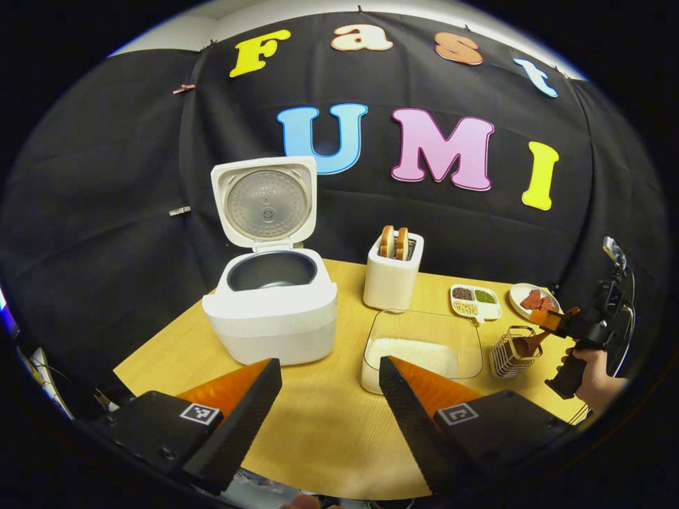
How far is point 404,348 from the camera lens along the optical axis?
0.402 meters

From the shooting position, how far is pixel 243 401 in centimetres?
8.1

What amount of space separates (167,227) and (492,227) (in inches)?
49.99

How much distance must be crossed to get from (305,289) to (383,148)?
59.2 cm

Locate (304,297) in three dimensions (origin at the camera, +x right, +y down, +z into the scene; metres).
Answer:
(-0.051, 0.072, 0.322)

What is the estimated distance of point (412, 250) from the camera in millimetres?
551

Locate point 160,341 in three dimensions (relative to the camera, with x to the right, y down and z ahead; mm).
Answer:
(-453, 248, 399)

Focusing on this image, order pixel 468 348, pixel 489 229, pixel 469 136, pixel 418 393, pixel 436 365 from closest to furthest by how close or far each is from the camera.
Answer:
pixel 418 393 → pixel 436 365 → pixel 468 348 → pixel 469 136 → pixel 489 229

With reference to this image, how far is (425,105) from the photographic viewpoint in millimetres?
539

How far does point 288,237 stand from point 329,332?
30.6 cm

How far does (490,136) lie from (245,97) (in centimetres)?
92.1

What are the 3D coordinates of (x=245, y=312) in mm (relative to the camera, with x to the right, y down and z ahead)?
(-135, 95, 295)

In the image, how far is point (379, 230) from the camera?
2.559ft

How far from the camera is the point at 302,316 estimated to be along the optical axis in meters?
0.309

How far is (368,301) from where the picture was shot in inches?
22.16

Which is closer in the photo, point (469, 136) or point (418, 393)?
point (418, 393)

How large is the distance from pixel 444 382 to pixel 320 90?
901mm

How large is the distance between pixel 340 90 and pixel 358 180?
1.288 ft

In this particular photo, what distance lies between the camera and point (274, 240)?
55.3cm

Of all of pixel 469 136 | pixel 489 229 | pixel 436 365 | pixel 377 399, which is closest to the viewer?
pixel 377 399

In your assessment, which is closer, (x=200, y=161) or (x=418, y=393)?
(x=418, y=393)

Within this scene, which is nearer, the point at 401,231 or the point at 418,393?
the point at 418,393

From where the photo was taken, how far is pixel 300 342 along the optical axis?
0.338m
